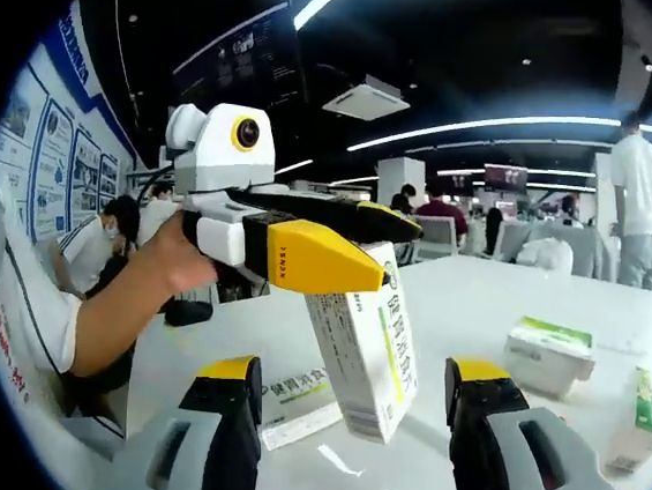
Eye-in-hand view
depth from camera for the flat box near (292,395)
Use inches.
Depth: 7.5 inches.
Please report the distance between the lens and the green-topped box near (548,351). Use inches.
Somewhere near 6.4 inches.
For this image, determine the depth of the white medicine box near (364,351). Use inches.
4.1 inches from the camera.
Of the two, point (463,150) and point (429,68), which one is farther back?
Point (463,150), it's more distant.
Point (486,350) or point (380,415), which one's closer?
Point (380,415) is the nearer one.
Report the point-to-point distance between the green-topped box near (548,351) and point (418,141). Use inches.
The distance is about 210.2 inches.
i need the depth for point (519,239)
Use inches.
I'd estimate 40.8 inches.
